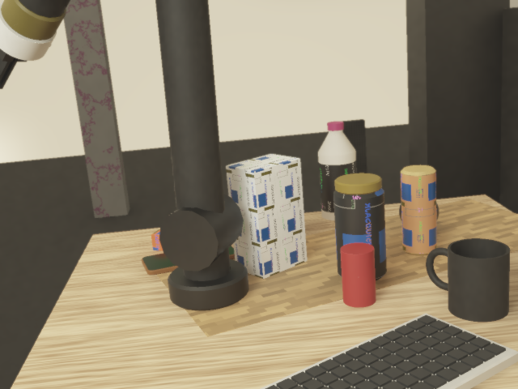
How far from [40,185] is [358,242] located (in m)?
4.04

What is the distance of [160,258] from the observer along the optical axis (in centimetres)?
107.9

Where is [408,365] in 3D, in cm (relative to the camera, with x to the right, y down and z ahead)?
(15.7, 17.9, 68.7)

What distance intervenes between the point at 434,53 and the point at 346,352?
8.136ft

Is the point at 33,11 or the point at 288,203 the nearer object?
the point at 33,11

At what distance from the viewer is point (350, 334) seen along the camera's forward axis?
2.613 feet

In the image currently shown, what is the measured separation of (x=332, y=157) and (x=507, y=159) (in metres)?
2.11

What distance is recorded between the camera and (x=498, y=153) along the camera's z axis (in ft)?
10.19

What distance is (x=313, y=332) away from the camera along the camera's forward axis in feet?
2.65

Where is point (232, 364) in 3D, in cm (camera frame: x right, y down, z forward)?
(-3.0, 19.5, 75.1)

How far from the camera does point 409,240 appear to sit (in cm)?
101.7

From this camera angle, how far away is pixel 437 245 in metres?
1.06

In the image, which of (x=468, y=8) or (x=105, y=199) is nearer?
(x=468, y=8)

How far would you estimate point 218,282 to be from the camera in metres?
0.89

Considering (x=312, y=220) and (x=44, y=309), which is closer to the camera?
(x=312, y=220)

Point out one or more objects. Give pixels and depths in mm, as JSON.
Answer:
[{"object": "bottle", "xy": [333, 164], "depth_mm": 1196}, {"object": "can", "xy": [418, 209], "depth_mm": 996}]

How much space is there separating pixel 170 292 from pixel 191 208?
0.437ft

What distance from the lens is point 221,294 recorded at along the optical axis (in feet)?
2.91
